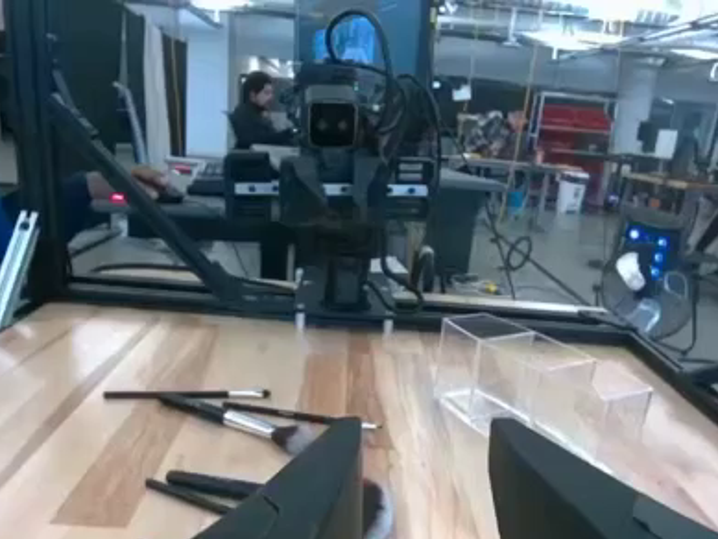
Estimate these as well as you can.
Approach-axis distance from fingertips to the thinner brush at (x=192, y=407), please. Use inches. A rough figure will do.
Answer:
14 in.
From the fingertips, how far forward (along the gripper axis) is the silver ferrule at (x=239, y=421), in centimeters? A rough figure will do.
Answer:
33 cm.
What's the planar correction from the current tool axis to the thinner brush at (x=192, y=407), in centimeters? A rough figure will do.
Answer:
16 cm left, 17 cm down.
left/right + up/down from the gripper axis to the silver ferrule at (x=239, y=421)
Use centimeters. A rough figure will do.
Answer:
12 cm left, 18 cm down.
